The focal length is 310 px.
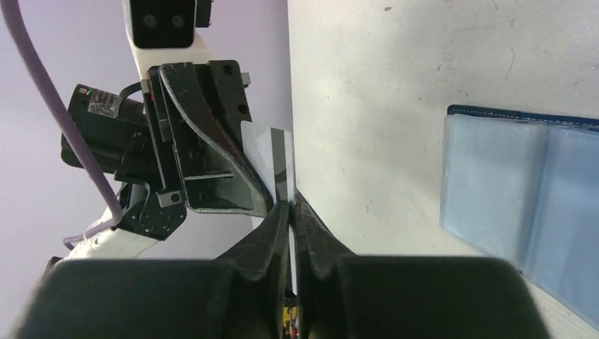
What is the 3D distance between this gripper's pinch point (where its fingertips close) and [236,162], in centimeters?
4.5

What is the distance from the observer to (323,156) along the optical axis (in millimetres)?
550

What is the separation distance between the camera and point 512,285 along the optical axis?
0.111ft

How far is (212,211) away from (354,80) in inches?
10.99

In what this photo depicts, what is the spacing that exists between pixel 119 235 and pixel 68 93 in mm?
456

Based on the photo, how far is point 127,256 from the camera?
1.187 ft

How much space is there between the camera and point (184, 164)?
0.677 feet

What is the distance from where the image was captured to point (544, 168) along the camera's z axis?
0.177 meters

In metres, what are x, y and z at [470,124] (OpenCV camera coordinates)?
(0.129, -0.033, 0.225)

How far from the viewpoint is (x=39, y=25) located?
1.887 ft

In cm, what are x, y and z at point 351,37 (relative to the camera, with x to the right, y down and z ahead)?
(6.9, -16.8, 39.1)

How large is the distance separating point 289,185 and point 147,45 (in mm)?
153

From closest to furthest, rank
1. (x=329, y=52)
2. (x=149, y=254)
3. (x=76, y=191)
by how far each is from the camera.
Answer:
(x=329, y=52)
(x=76, y=191)
(x=149, y=254)

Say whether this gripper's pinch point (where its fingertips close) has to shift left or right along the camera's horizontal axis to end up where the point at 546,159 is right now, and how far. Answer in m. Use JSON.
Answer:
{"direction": "right", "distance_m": 0.147}

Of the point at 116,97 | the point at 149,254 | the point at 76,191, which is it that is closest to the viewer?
the point at 116,97

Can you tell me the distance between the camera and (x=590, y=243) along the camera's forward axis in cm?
15.8

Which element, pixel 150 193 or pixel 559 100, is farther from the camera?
pixel 150 193

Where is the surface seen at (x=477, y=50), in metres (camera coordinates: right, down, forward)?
(0.127, -0.084, 0.215)

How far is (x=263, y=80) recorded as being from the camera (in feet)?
2.369

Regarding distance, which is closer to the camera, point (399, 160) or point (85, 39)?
point (399, 160)

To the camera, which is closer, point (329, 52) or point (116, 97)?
point (116, 97)

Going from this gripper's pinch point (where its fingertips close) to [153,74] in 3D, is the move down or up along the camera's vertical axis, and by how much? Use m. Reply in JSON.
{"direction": "up", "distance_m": 0.081}

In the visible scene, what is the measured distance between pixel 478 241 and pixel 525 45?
0.137 meters

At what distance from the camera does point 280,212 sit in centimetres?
11.9

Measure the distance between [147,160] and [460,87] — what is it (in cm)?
27.8

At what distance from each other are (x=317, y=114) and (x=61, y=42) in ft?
1.707

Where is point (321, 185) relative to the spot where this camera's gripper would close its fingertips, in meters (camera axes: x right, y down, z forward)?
(0.050, 0.013, 0.434)
